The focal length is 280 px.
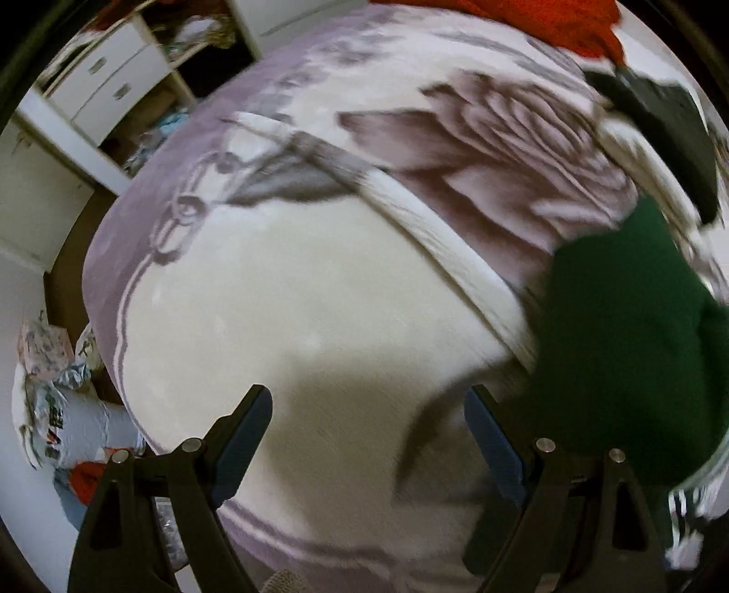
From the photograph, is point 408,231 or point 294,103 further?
point 294,103

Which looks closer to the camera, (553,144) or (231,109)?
(553,144)

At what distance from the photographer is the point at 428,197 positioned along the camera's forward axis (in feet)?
0.79

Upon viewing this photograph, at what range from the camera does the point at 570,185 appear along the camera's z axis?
23.6 cm

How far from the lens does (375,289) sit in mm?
225

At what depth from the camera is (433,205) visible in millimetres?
239

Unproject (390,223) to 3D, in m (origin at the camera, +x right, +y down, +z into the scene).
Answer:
(0.022, -0.074, 0.238)

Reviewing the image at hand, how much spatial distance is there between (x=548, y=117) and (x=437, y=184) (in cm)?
25.3

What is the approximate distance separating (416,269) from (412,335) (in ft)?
0.18

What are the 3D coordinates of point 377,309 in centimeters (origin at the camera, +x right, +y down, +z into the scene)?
(1.0, 0.2, 22.1)

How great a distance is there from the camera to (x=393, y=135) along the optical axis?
271 millimetres

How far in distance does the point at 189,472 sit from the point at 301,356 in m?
0.17

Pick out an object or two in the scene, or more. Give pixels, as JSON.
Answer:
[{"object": "red cloth", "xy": [560, 23]}, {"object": "jacket", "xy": [624, 346]}]

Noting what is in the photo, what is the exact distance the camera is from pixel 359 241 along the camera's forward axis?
0.24 meters

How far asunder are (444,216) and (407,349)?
12.3 centimetres

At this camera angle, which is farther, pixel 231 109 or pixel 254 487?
pixel 231 109

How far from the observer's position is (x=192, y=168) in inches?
13.14

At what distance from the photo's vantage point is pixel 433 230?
0.21 metres
